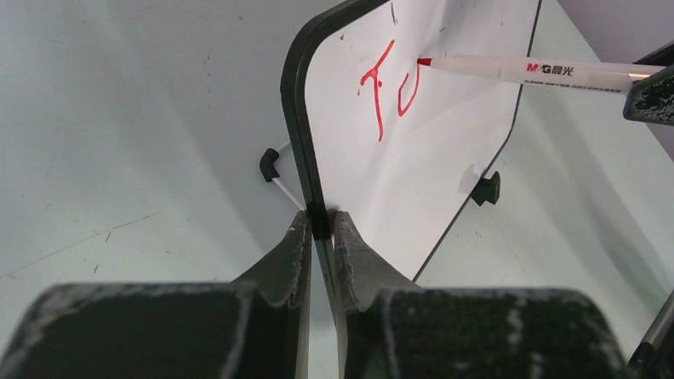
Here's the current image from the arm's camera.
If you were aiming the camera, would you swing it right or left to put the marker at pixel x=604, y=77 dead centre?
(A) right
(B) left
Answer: (A) right
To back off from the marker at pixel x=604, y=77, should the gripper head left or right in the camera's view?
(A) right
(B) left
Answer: (B) left
